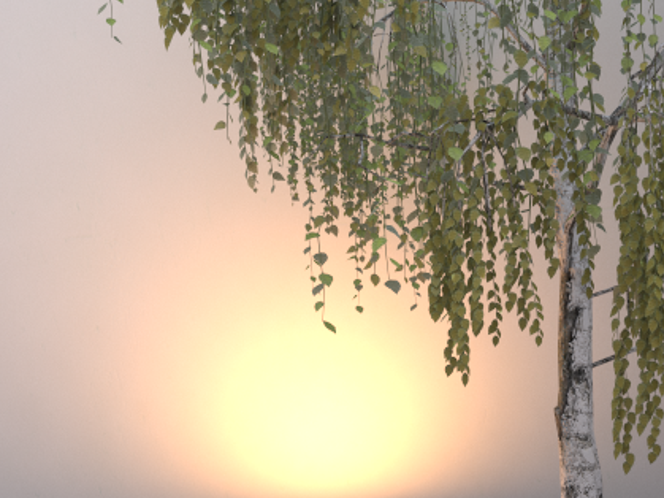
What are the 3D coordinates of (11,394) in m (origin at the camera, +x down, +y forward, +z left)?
(0.46, 4.32, 0.97)

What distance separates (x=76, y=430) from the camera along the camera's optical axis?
14.0ft

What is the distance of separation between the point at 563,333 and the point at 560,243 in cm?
23

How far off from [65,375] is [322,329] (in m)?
0.83

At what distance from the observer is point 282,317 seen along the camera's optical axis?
160 inches

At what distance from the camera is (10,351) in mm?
4313

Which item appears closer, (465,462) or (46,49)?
(465,462)

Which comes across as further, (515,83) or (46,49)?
(46,49)

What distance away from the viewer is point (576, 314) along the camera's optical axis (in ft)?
10.8

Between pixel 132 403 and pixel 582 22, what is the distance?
2.22m

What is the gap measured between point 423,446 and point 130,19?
5.06ft

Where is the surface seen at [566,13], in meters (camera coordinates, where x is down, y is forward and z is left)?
(-0.42, 2.42, -0.41)

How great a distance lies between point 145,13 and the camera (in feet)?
13.6

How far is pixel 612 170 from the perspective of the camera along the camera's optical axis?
12.4 ft

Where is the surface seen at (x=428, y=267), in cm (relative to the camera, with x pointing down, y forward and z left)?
(6, 394, -28)

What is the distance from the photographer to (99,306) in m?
4.22

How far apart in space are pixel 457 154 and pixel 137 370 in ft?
6.55

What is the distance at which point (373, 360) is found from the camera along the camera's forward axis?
400 cm

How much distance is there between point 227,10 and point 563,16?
0.65m

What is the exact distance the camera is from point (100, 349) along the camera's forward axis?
423cm

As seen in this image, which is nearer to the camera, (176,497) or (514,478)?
(514,478)
